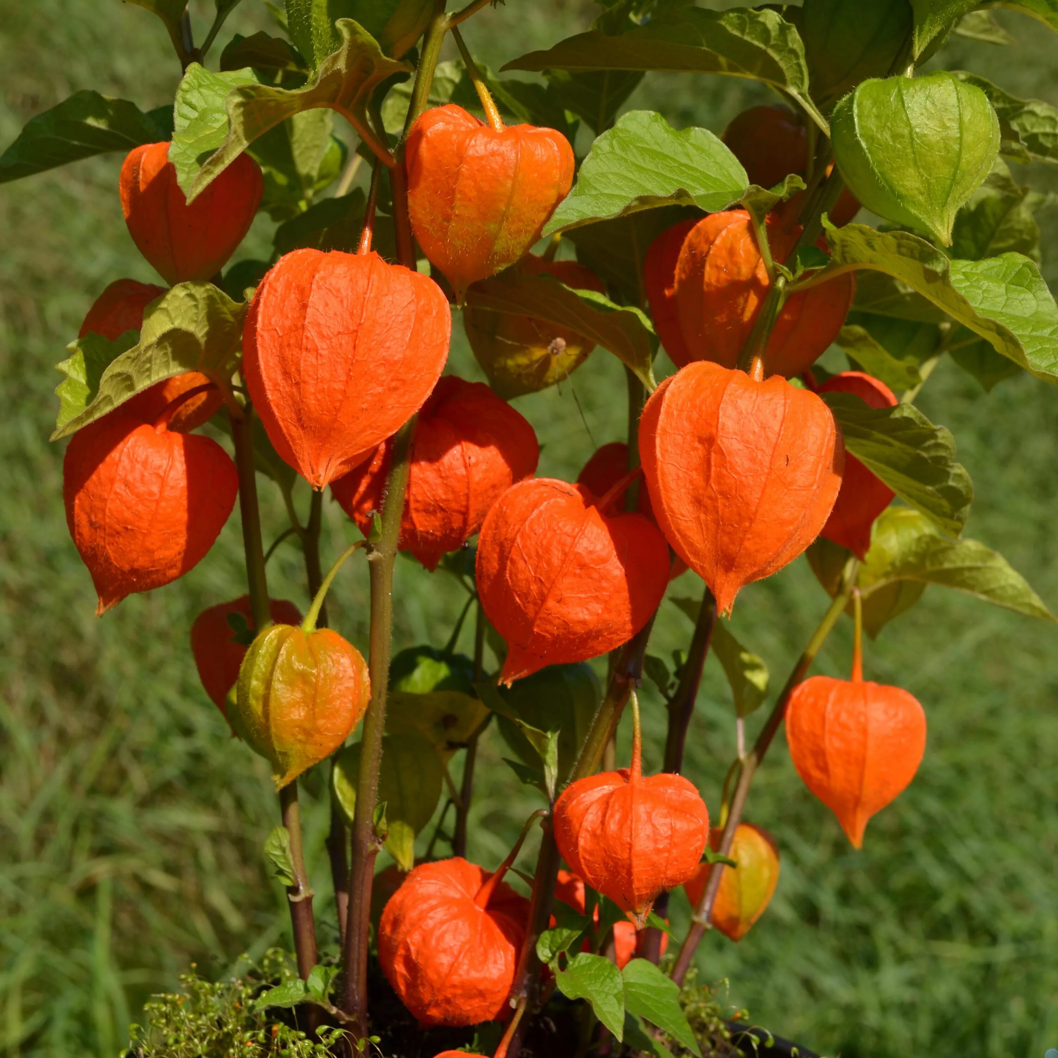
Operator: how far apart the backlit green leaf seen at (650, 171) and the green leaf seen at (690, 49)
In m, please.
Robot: 0.039
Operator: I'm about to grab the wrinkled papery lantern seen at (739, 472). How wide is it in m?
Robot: 0.049
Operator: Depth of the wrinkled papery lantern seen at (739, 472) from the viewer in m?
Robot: 0.397
